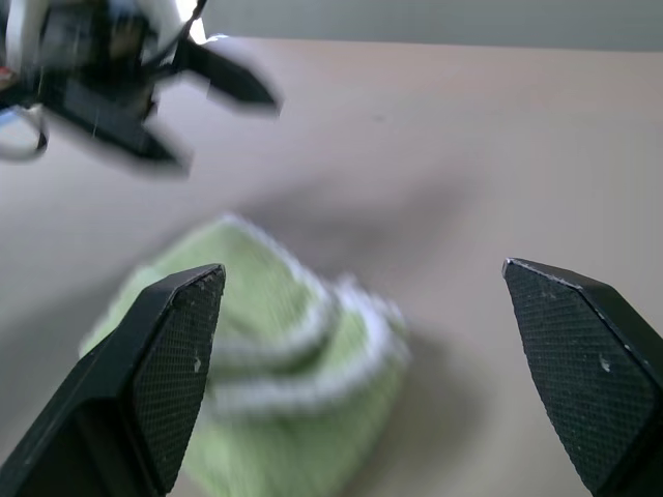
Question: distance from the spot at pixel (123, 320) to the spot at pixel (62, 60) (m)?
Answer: approx. 0.182 metres

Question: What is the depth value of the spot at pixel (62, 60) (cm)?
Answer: approx. 19.0 centimetres

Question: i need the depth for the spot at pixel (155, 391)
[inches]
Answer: approx. 2.5 inches

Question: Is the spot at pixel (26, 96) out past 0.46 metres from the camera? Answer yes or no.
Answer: no

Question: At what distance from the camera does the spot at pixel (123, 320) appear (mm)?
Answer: approx. 68 millimetres

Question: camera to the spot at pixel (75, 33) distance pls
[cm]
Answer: approx. 19.0 centimetres

